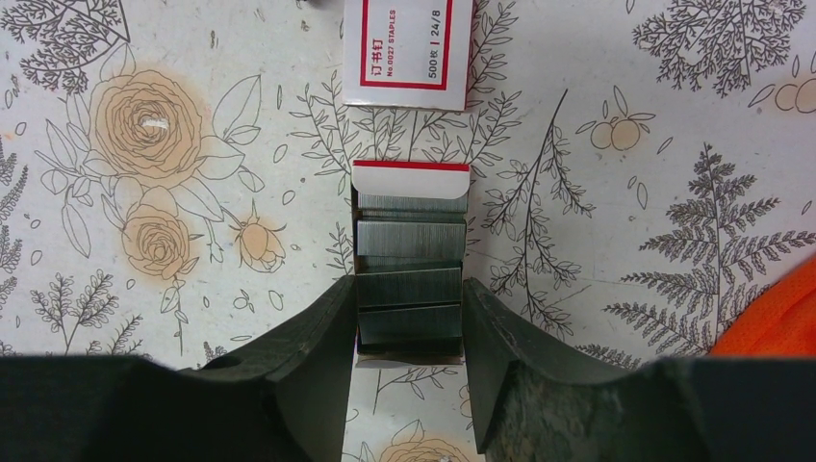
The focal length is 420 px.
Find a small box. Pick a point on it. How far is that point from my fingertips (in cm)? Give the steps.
Where the fingertips would meet: at (409, 287), depth ≈ 14.9 cm
Small box: at (406, 38), depth ≈ 12.5 cm
Ahead = object depth - fingertip depth = 12.5 - 14.9 = -2.4 cm
Right of the fingertips ≈ -0.1 cm
Down from the fingertips ≈ -7.8 cm
Distance = sqrt(ahead^2 + right^2 + down^2) = sqrt((-2.4)^2 + (-0.1)^2 + (-7.8)^2) = 8.2 cm
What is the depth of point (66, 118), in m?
0.15
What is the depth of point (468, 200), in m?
0.14
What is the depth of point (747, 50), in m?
0.13
